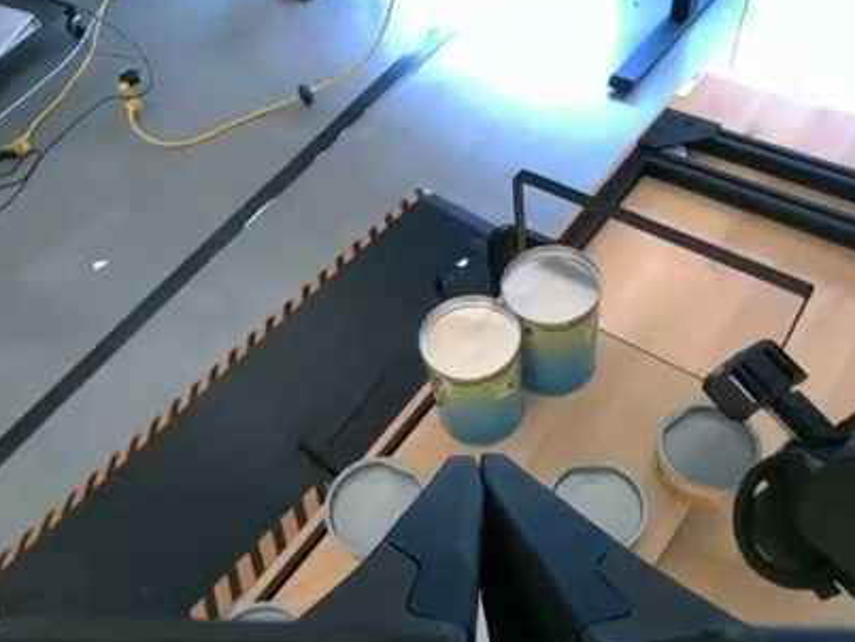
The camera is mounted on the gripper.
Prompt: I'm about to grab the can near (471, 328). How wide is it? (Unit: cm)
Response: I'd estimate 6.1 cm.

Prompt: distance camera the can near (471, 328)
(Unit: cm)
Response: Depth: 46.7 cm.

